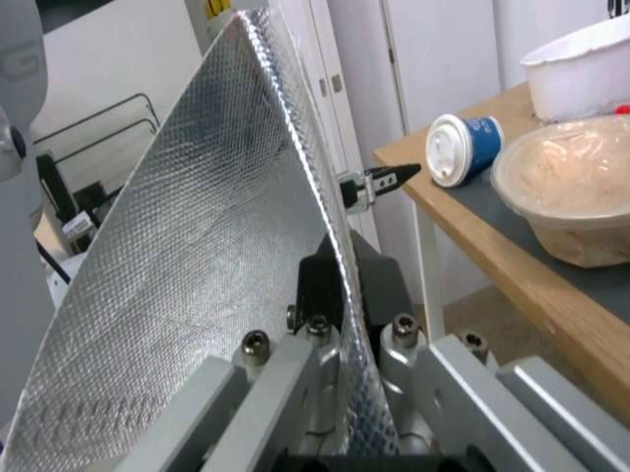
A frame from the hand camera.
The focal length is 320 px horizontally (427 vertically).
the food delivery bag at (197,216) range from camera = 16.6cm
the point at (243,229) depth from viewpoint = 17.3cm
